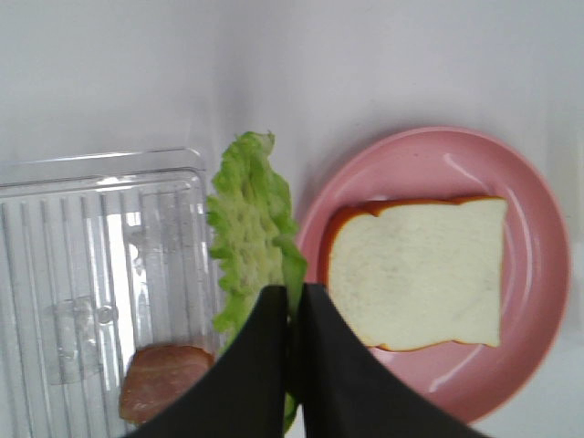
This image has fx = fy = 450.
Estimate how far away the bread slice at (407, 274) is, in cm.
32.8
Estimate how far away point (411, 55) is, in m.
0.32
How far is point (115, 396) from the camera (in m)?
0.29
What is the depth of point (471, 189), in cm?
33.0
